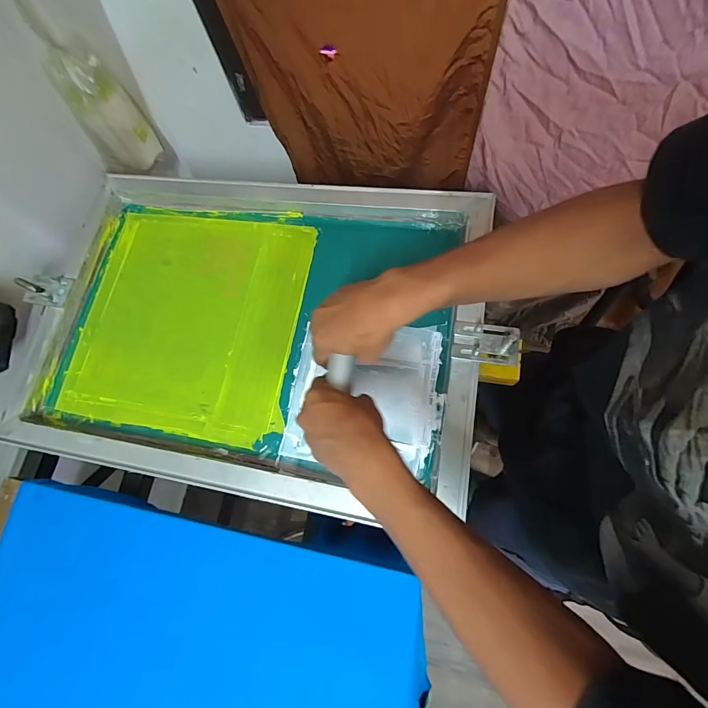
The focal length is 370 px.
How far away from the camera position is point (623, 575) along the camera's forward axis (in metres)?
0.267

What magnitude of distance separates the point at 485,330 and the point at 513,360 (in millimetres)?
51

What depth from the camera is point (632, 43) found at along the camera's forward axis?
39.7 centimetres

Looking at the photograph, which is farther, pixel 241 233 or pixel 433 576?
pixel 241 233

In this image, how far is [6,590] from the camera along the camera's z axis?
0.511 m

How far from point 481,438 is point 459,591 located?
105.5cm

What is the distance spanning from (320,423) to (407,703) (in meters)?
0.388

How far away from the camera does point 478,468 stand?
4.064 ft

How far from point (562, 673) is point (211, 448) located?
17.27 inches

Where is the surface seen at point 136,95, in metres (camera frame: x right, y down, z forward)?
(-0.442, -0.526, 0.754)

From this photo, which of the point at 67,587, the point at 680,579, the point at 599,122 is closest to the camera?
the point at 680,579

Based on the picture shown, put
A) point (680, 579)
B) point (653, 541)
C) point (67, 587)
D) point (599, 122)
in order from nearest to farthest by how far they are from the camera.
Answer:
point (680, 579), point (653, 541), point (599, 122), point (67, 587)

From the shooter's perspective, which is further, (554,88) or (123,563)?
(123,563)

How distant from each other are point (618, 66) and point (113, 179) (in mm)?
751

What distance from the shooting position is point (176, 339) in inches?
22.27

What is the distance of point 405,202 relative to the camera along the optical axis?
0.551 metres

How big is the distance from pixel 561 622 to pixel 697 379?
182 mm

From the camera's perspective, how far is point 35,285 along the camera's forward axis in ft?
1.957

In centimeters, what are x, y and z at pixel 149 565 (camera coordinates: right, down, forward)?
(-31.1, 32.1, 56.4)

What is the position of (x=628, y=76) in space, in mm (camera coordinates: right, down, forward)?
(311, -314, 420)

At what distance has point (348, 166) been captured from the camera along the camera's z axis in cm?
75.1

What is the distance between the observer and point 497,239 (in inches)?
12.03
